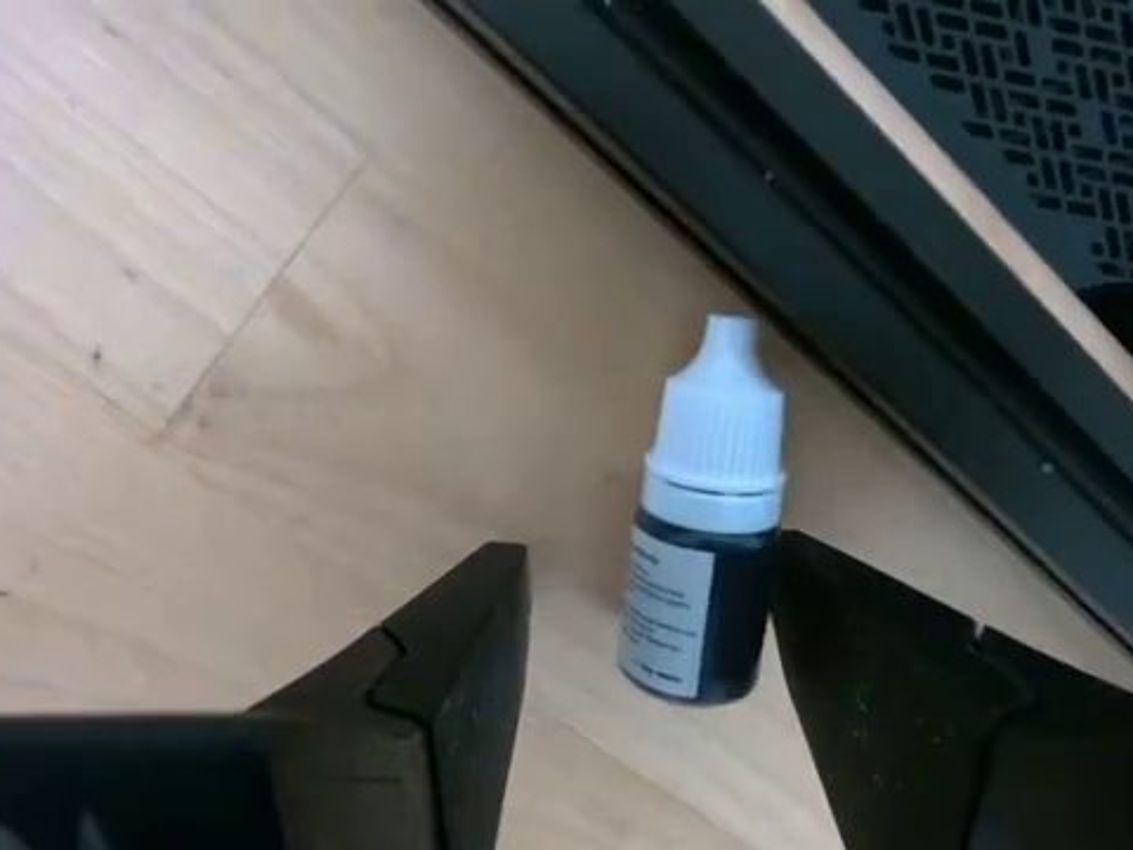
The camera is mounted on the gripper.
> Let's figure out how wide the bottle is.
About 1.7 centimetres
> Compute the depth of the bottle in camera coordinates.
About 9.2 centimetres
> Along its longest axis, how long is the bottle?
About 4.8 centimetres
